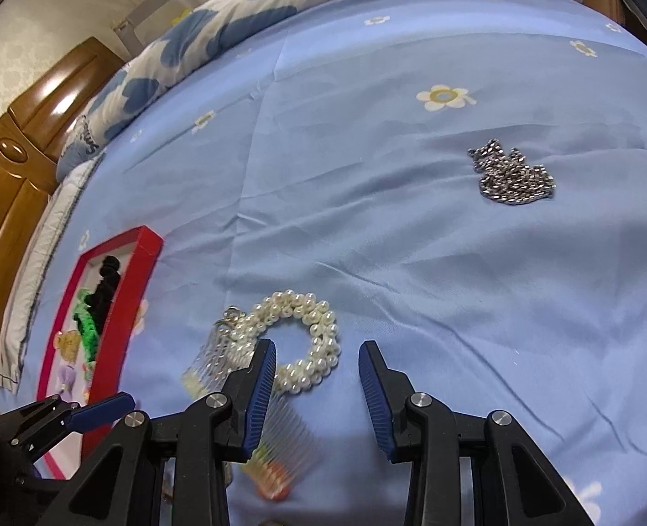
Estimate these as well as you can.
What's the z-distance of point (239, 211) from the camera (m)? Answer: Its depth is about 0.216 meters.
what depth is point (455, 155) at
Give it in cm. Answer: 16.5 centimeters.
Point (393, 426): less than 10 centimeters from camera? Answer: Yes
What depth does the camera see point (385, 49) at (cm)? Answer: About 27.3 centimeters from the camera.
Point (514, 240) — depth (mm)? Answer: It's 123 millimeters away.
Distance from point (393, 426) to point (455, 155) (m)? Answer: That's roughly 0.168 meters.
